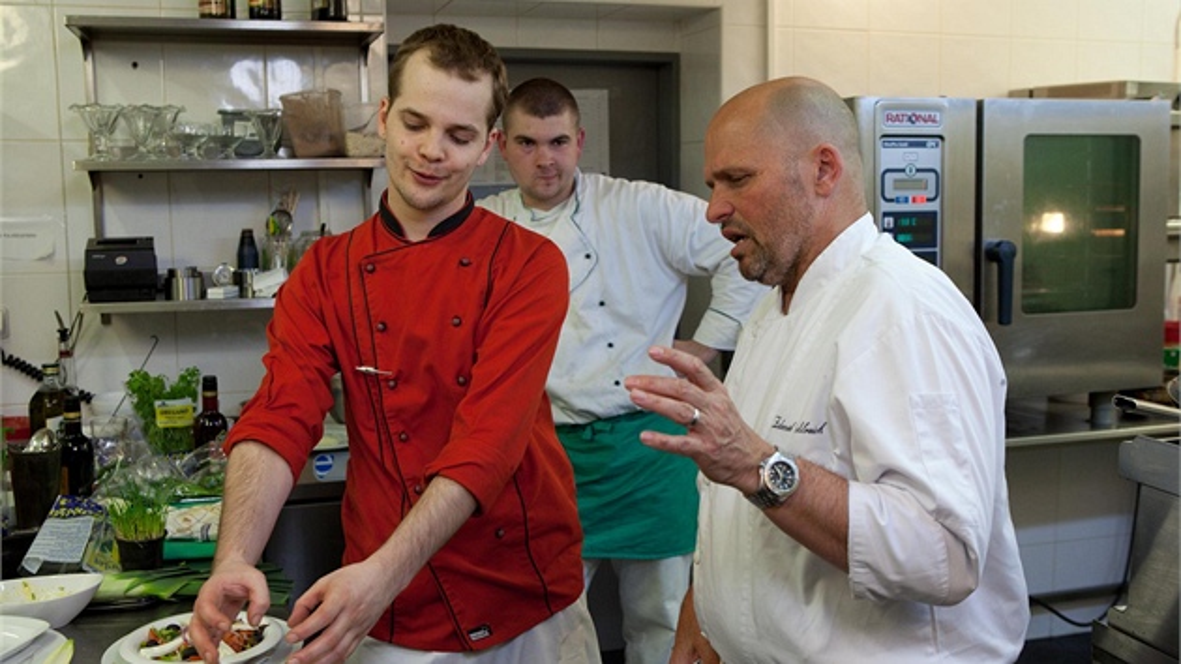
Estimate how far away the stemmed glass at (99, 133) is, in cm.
325.6
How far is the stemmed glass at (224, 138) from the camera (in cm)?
336.3
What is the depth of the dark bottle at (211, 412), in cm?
318.9
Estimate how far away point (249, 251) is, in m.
3.46
